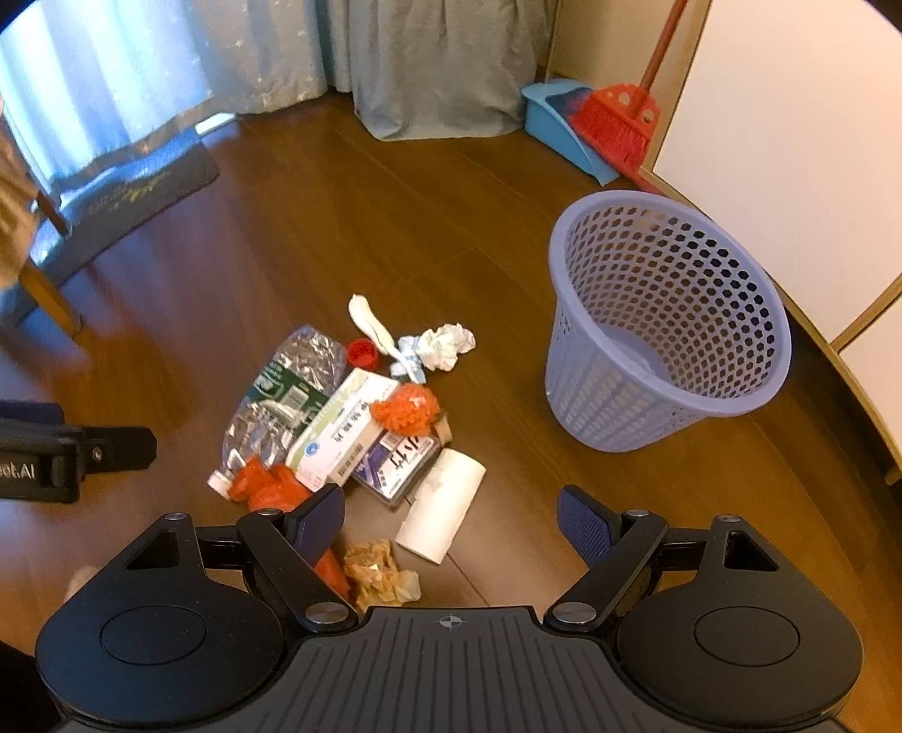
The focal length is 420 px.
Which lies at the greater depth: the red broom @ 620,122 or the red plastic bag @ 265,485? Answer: The red broom.
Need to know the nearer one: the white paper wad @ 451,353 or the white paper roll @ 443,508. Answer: The white paper roll.
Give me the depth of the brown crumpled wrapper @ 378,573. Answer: 35.1 centimetres.
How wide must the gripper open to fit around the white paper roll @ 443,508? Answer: 5.3 centimetres.
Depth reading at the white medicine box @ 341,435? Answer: 40.5 centimetres.
